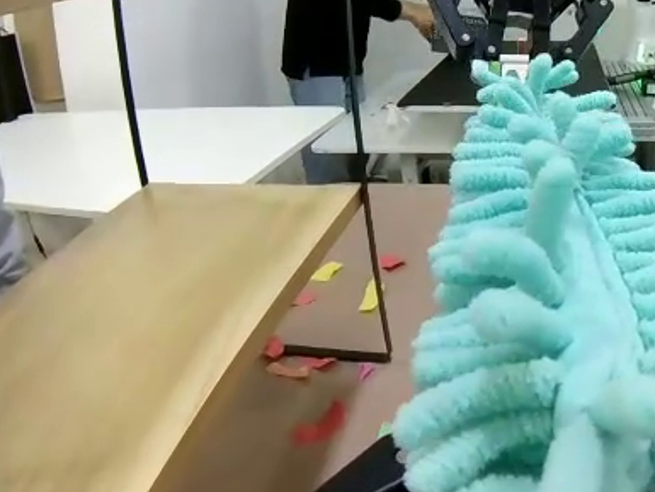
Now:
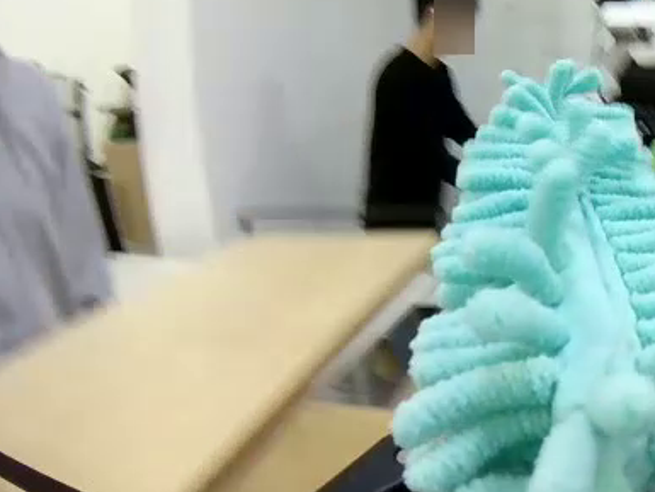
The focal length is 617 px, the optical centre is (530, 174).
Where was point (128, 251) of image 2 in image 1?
[36, 112]
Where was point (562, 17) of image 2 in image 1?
out of view
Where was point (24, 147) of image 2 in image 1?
out of view
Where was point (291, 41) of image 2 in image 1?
out of view
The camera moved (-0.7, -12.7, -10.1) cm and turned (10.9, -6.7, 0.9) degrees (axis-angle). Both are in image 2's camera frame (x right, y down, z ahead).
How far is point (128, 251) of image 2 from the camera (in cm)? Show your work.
Same point in image 1: (36, 112)
Lens distortion: too large to triangulate
Depth ≈ 189.2 cm
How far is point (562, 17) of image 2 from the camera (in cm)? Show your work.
Same point in image 1: out of view, so can't triangulate
Depth ≈ 329.4 cm
